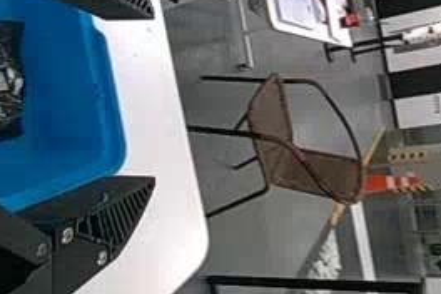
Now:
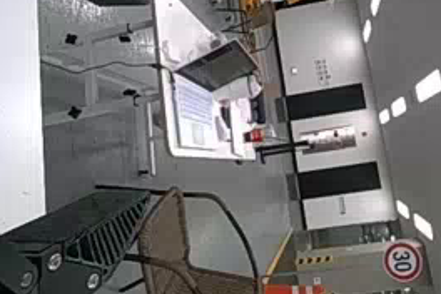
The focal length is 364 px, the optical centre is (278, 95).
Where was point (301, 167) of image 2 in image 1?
[392, 67]
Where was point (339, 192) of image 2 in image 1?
[434, 92]
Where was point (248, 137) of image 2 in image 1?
[343, 22]
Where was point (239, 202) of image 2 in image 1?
[332, 100]
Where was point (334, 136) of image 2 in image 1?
[429, 32]
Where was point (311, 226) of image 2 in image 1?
[403, 125]
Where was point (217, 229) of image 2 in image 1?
[313, 123]
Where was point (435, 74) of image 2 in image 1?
out of view
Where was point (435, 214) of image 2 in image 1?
out of view
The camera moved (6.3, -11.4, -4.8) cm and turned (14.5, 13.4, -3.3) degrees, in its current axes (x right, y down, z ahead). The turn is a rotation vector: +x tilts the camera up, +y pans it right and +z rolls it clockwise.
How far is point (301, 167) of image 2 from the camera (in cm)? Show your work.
Same point in image 1: (392, 67)
Lens distortion: small
Corrected for the turn = (392, 67) rotated by (-14.5, -13.4, 3.3) degrees = (303, 163)
Disparity in y = 163 − 167 = -4 px, too small to triangulate
Depth by eye ≈ 892.0 cm
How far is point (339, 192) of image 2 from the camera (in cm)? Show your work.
Same point in image 1: (434, 92)
Lens distortion: small
Corrected for the turn = (434, 92) rotated by (-14.5, -13.4, 3.3) degrees = (341, 190)
Disparity in x = 341 − 339 = 2 px, too small to triangulate
Depth by eye ≈ 903.4 cm
